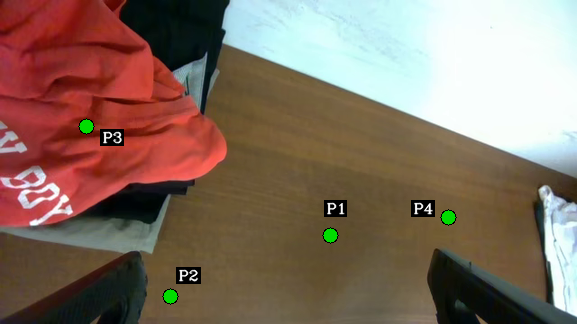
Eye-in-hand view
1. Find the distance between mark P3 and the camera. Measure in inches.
Looks like 10.6 in.
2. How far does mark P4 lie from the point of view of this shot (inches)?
About 23.9 in.
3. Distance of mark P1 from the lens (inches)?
It's 18.6 in away.
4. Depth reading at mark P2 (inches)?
Looks like 13.9 in.
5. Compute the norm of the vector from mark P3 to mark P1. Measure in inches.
Roughly 14.2 in.
